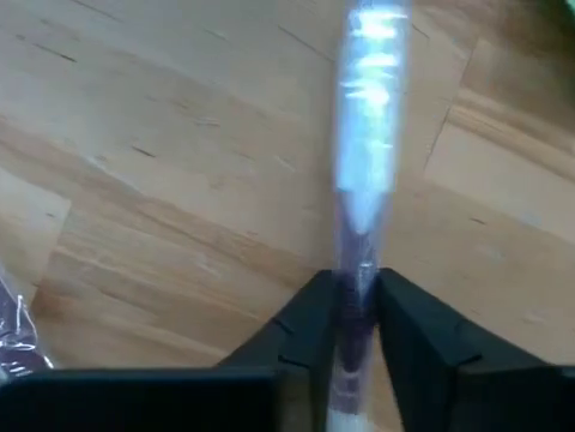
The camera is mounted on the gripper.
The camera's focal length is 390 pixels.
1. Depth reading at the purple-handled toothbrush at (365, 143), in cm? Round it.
I'd say 10 centimeters.
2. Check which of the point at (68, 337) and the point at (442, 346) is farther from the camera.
The more distant is the point at (68, 337).
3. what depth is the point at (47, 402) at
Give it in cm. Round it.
Close to 4 centimeters.
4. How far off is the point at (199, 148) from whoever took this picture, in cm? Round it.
10 centimeters.
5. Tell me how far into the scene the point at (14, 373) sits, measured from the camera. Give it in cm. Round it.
I'd say 10 centimeters.
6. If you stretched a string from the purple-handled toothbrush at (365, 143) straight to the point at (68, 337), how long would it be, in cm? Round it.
About 9 centimeters.
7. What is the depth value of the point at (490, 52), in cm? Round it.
Somewhere near 10 centimeters.
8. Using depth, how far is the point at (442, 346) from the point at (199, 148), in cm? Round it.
My estimate is 8 centimeters.
